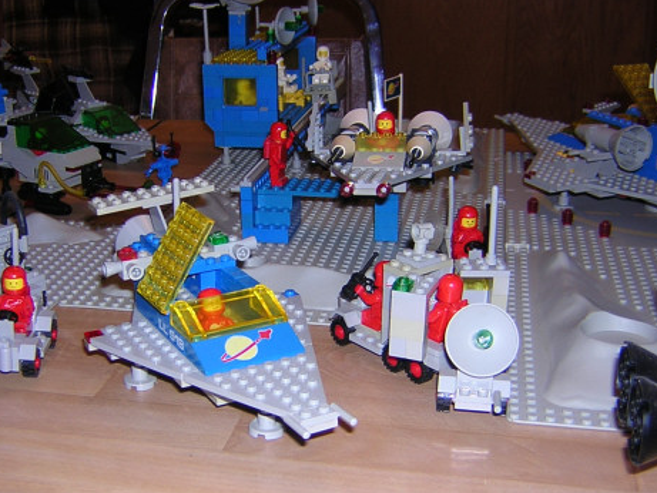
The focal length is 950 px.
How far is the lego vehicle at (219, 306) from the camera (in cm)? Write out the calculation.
Endpoints: (150, 251), (354, 428)
True size ≈ 12.5 cm
Size in the image = sqrt((354 - 150)^2 + (428 - 251)^2) = 270 px
Depth = focal length * true size / size in the image = 950 * 12.5 / 270 = 44.0 cm
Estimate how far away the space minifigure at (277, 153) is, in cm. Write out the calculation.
Endpoints: (282, 120), (271, 186)
True size ≈ 4.6 cm
Size in the image = sqrt((282 - 271)^2 + (186 - 120)^2) = 67 px
Depth = focal length * true size / size in the image = 950 * 4.6 / 67 = 65.2 cm
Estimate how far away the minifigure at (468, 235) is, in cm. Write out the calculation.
Endpoints: (462, 206), (468, 256)
True size ≈ 3.0 cm
Size in the image = sqrt((468 - 462)^2 + (256 - 206)^2) = 50 px
Depth = focal length * true size / size in the image = 950 * 3.0 / 50 = 57.0 cm
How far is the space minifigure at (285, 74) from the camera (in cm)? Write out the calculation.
Endpoints: (281, 55), (285, 93)
True size ≈ 3.3 cm
Size in the image = sqrt((285 - 281)^2 + (93 - 55)^2) = 38 px
Depth = focal length * true size / size in the image = 950 * 3.3 / 38 = 82.5 cm
